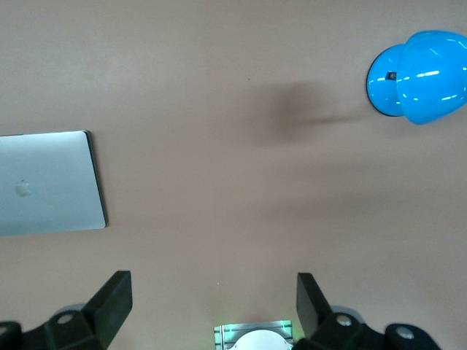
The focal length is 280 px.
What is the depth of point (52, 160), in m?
0.569
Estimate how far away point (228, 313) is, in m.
0.693
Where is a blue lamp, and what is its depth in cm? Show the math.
Location: (419, 74)
Edge pixels: (416, 33), (416, 124)
Apparent span = 124 - 33 = 91 px
Actual span: about 11.3 cm
Depth = focal length * actual span / apparent span = 280 * 11.3 / 91 = 34.8 cm
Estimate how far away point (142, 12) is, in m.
0.520
